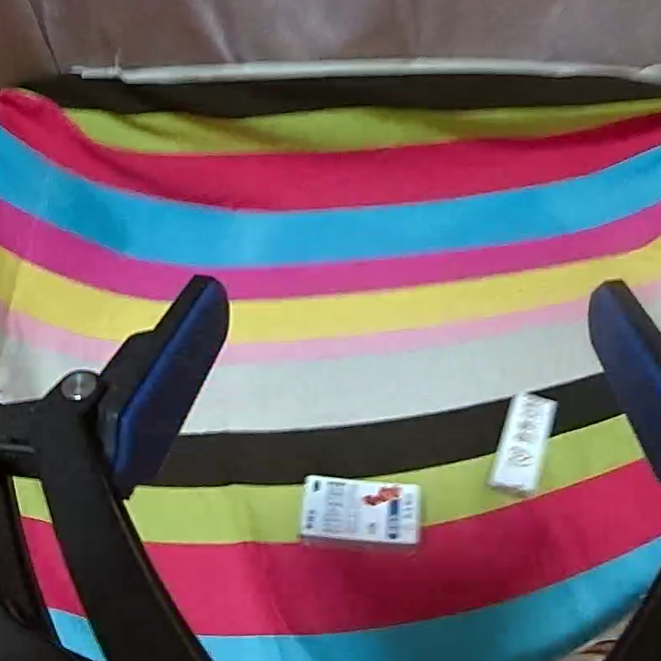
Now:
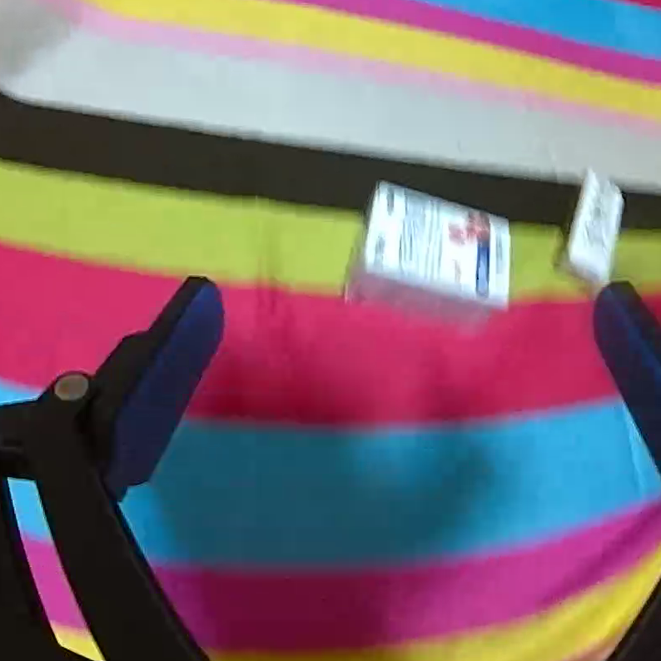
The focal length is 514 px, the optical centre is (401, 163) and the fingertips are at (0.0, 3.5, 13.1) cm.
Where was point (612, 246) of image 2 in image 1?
[542, 461]
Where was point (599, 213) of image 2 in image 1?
[527, 427]
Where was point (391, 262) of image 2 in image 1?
[320, 531]
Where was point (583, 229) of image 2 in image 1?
[507, 452]
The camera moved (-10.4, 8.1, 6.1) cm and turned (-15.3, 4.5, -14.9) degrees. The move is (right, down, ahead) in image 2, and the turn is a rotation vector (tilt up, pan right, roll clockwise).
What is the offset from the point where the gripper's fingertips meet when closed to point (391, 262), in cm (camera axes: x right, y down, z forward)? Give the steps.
Same point in image 1: (320, 531)
Lens distortion: too large to triangulate
Depth by eye ≈ 20.4 cm
Right of the camera = (x - centre x) × depth / focal length = (391 - 401) × 20.4 / 514 = -0.4 cm
Down from the camera = (y - centre y) × depth / focal length = (262 - 163) × 20.4 / 514 = 3.9 cm
From the fingertips = (right, down, depth) - fingertips = (-0.4, 3.9, 20.4) - (0.0, 3.5, 13.1) = (-0.4, 0.4, 7.3) cm
Between the fingers? no
